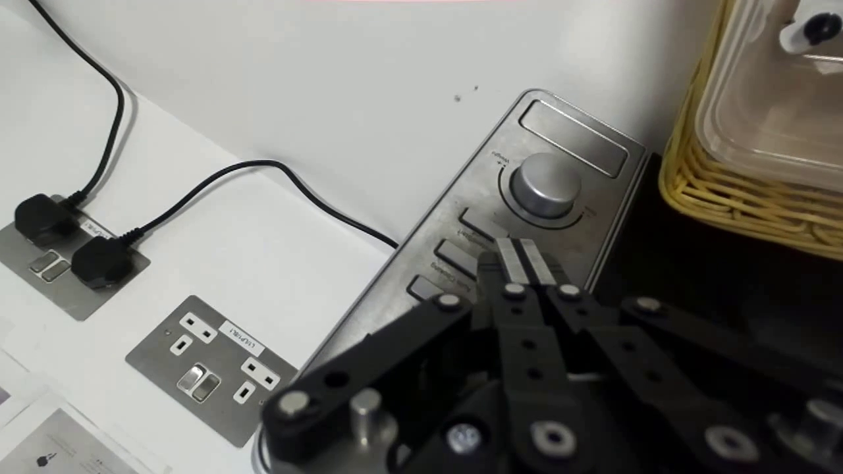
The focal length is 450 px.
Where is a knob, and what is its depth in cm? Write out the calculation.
Location: (546, 184)
Edge pixels: (517, 167), (573, 205)
Span in the image = sqrt((573 - 517)**2 + (205 - 167)**2) = 68 px
Real span ~ 3.1 cm
Distance = focal length * real span / span in the image = 450 * 3.1 / 68 = 20.5 cm
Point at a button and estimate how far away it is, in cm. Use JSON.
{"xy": [454, 256], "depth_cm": 19.4}
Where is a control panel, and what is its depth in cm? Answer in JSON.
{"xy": [385, 305], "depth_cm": 17.6}
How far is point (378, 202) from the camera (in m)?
0.473
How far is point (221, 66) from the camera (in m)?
0.462
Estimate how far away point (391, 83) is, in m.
0.353
